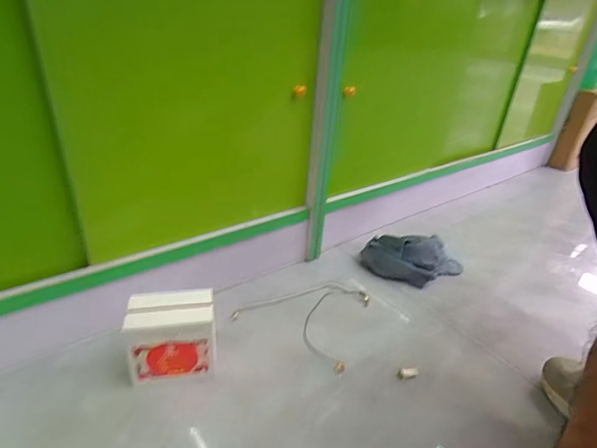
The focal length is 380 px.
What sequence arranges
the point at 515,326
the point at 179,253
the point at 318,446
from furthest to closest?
the point at 515,326, the point at 179,253, the point at 318,446

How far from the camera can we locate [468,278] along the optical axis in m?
0.809

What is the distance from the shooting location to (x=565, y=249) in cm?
93.7

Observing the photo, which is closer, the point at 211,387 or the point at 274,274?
the point at 211,387

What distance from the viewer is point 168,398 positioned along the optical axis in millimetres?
510

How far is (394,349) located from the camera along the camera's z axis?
2.048ft

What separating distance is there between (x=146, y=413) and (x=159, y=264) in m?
0.216

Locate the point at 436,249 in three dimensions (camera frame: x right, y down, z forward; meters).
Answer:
(0.293, 0.054, 0.809)

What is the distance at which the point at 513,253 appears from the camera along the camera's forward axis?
36.68 inches

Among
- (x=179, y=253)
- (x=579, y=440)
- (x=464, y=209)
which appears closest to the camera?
(x=579, y=440)

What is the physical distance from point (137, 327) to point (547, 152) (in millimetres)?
1511

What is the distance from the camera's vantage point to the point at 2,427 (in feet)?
1.522

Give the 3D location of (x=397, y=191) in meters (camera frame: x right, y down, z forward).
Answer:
(0.257, -0.084, 0.985)

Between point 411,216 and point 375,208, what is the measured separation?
14.4 cm

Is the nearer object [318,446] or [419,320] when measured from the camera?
[318,446]

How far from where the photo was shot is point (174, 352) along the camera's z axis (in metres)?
0.510

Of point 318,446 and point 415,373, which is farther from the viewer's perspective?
point 415,373

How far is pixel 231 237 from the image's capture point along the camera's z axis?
0.676 m

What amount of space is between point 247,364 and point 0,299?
0.337m

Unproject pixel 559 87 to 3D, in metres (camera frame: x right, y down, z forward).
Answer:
(0.924, -0.482, 1.347)

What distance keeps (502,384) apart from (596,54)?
1.286 m

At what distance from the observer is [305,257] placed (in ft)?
2.703

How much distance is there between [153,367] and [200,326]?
0.314ft
